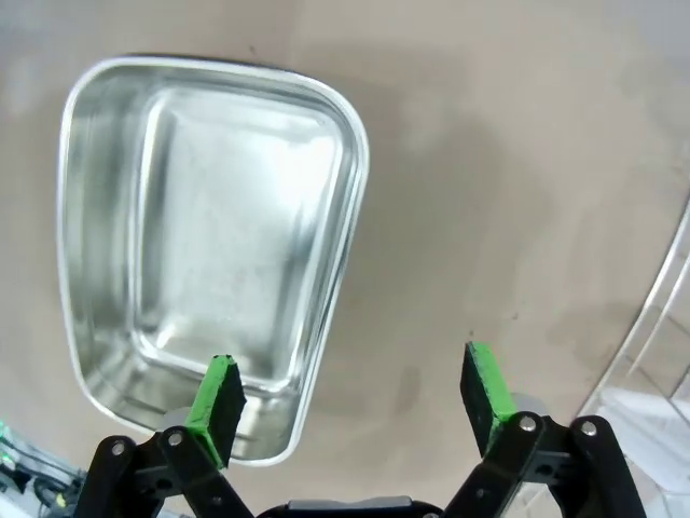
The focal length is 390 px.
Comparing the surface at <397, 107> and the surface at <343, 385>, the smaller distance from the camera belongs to the surface at <397, 107>.
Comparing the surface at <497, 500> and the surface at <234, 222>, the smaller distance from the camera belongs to the surface at <497, 500>.
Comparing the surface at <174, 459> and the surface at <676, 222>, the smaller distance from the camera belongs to the surface at <174, 459>.
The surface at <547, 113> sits 16.5 cm from the camera.
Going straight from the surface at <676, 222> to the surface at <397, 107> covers 18.3 cm.
